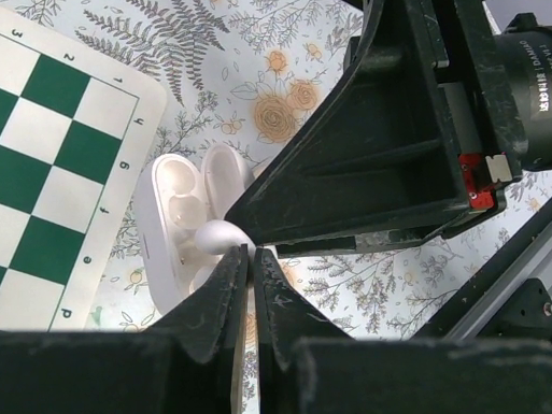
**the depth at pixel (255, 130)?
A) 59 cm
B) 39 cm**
B) 39 cm

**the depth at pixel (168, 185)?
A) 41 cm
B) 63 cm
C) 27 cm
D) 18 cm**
D) 18 cm

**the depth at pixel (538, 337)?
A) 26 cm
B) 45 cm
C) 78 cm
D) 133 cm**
B) 45 cm

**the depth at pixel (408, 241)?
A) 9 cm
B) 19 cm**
B) 19 cm

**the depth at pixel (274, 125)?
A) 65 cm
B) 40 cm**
B) 40 cm

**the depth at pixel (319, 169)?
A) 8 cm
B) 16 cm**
B) 16 cm

